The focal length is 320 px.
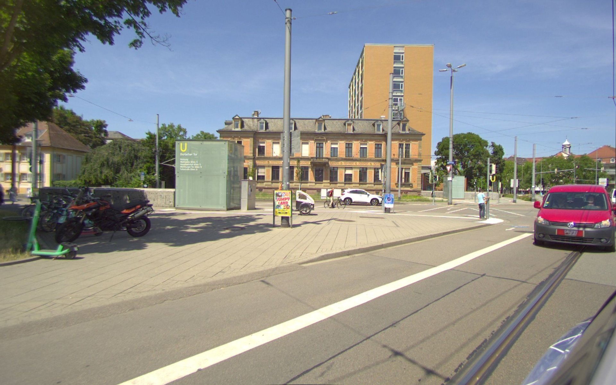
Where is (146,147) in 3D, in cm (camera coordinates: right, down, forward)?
(-2780, -699, 5630)

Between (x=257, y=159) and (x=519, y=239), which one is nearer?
(x=519, y=239)

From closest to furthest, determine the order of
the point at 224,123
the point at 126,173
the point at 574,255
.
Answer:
the point at 574,255 < the point at 126,173 < the point at 224,123

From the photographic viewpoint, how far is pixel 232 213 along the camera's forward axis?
53.3ft

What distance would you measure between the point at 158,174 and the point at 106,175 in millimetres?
7607

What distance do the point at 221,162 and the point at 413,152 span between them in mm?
43468

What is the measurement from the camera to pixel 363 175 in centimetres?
6237

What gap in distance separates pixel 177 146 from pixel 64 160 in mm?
48649

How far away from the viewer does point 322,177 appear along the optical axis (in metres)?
56.6

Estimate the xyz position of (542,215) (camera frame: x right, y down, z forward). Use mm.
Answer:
(7038, 752, 9387)

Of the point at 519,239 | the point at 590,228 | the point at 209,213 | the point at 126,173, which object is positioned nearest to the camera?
the point at 590,228

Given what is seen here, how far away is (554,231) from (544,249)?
2.67ft

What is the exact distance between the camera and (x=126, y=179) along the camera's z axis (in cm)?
5083

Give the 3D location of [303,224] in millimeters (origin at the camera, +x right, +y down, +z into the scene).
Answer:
(-1, 1239, 11526)

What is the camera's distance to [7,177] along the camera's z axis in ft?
171

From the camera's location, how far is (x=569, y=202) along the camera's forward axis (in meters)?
10.4

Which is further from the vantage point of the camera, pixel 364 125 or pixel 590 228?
pixel 364 125

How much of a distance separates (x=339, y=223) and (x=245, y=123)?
48487 mm

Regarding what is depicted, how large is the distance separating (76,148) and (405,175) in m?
58.6

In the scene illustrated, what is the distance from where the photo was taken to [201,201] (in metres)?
19.2

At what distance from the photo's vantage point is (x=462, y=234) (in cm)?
1116

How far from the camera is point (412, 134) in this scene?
5501 cm

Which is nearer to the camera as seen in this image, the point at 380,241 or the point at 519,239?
the point at 380,241
